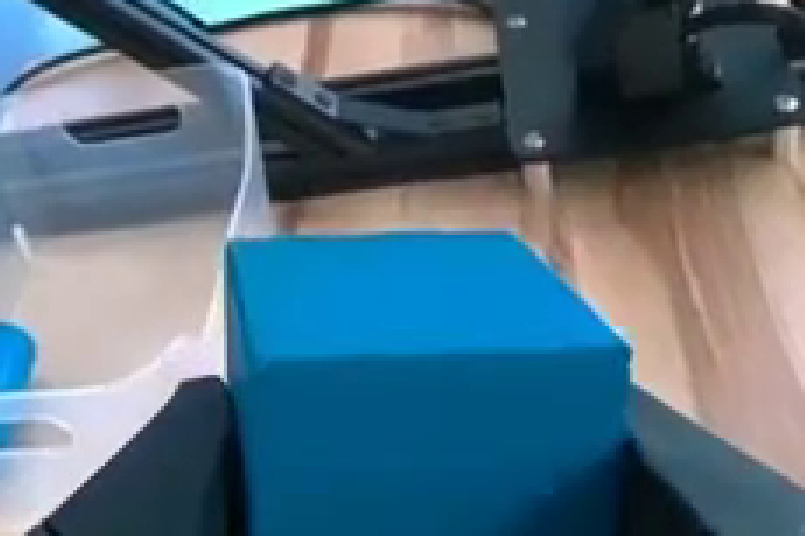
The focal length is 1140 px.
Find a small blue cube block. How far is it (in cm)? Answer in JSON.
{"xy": [425, 366], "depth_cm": 8.4}
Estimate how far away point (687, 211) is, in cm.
47.6
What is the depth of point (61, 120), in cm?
53.4
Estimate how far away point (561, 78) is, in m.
0.53
